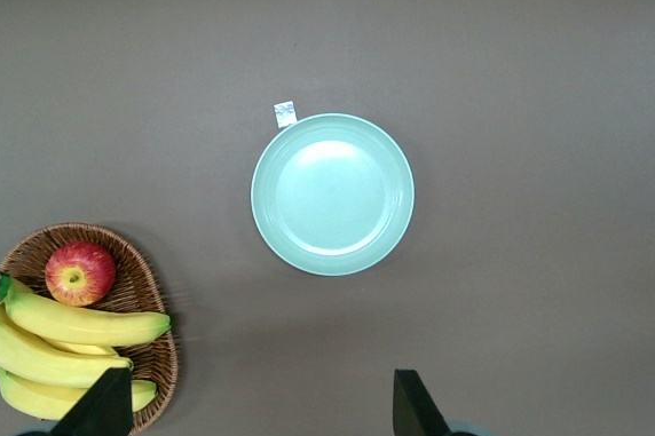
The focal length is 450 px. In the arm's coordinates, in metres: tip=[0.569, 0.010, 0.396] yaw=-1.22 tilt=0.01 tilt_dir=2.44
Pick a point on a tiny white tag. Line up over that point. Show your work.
Tiny white tag: pixel (284, 111)
Where the gripper would land: (286, 232)
Gap right in the image ≈ 0.001 m
Gap up in the image ≈ 0.150 m
Image right, in the arm's axes = (cos(yaw), sin(yaw)) = (cos(-1.22), sin(-1.22)) = (0.344, -0.939)
Image up, in the arm's axes = (-sin(yaw), cos(yaw)) = (0.939, 0.344)
Move = gap right × image right + gap up × image up = 0.001 × (0.344, -0.939) + 0.150 × (0.939, 0.344) = (0.141, 0.051) m
Goal = tip + move = (0.569, 0.010) + (0.141, 0.051) = (0.710, 0.061) m
Length of the move = √(0.141² + 0.051²) = 0.150 m
Already lined up (within 0.02 m)? 0.150 ≥ 0.02, so no
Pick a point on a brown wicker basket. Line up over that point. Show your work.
Brown wicker basket: pixel (134, 292)
Where the gripper would land: (286, 232)
Gap right in the image ≈ -0.192 m
Gap up in the image ≈ -0.071 m
Image right, in the arm's axes = (cos(yaw), sin(yaw)) = (cos(-1.22), sin(-1.22)) = (0.344, -0.939)
Image up, in the arm's axes = (-sin(yaw), cos(yaw)) = (0.939, 0.344)
Move = gap right × image right + gap up × image up = -0.192 × (0.344, -0.939) + (-0.071) × (0.939, 0.344) = (-0.133, 0.156) m
Goal = tip + move = (0.569, 0.010) + (-0.133, 0.156) = (0.436, 0.166) m
Length of the move = √((-0.133)² + 0.156²) = 0.205 m
Already lined up (within 0.02 m)? 0.205 ≥ 0.02, so no
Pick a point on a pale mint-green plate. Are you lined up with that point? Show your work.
Pale mint-green plate: pixel (332, 180)
Where the gripper would land: (286, 232)
Gap right in the image ≈ 0.058 m
Gap up in the image ≈ 0.063 m
Image right, in the arm's axes = (cos(yaw), sin(yaw)) = (cos(-1.22), sin(-1.22)) = (0.344, -0.939)
Image up, in the arm's axes = (-sin(yaw), cos(yaw)) = (0.939, 0.344)
Move = gap right × image right + gap up × image up = 0.058 × (0.344, -0.939) + 0.063 × (0.939, 0.344) = (0.079, -0.033) m
Goal = tip + move = (0.569, 0.010) + (0.079, -0.033) = (0.648, -0.023) m
Length of the move = √(0.079² + (-0.033)²) = 0.086 m
Lined up (within 0.02 m)? 0.086 ≥ 0.02, so no
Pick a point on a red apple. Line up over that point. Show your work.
Red apple: pixel (80, 268)
Where the gripper would land: (286, 232)
Gap right in the image ≈ -0.230 m
Gap up in the image ≈ -0.027 m
Image right, in the arm's axes = (cos(yaw), sin(yaw)) = (cos(-1.22), sin(-1.22)) = (0.344, -0.939)
Image up, in the arm's axes = (-sin(yaw), cos(yaw)) = (0.939, 0.344)
Move = gap right × image right + gap up × image up = -0.230 × (0.344, -0.939) + (-0.027) × (0.939, 0.344) = (-0.104, 0.207) m
Goal = tip + move = (0.569, 0.010) + (-0.104, 0.207) = (0.465, 0.217) m
Length of the move = √((-0.104)² + 0.207²) = 0.232 m
Already lined up (within 0.02 m)? 0.232 ≥ 0.02, so no
